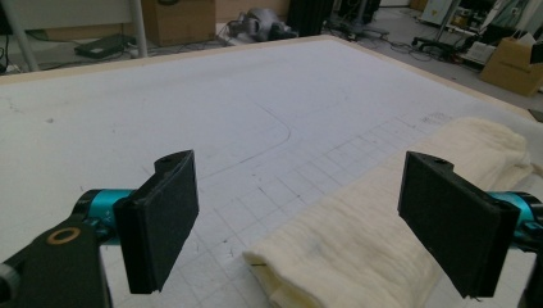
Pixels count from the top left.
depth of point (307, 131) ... 29 centimeters
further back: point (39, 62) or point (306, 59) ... point (39, 62)
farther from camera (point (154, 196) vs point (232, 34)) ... point (232, 34)
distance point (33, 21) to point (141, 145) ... 171 centimeters
